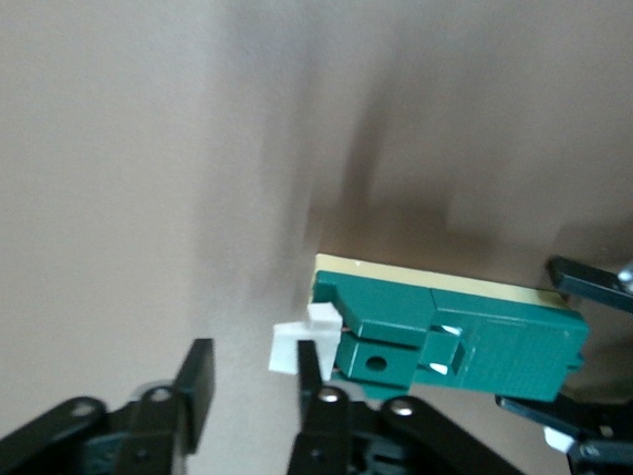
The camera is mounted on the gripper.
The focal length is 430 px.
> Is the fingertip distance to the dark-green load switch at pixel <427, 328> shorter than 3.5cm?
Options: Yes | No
No
